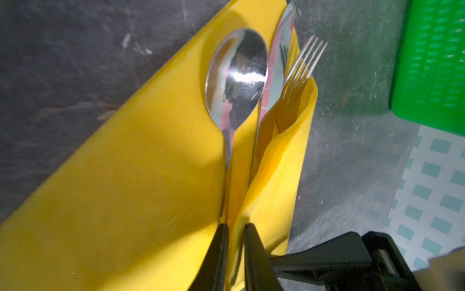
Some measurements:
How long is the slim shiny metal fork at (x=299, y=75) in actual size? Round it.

Around 2in long.

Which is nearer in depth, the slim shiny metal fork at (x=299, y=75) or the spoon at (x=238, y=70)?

Should be the spoon.

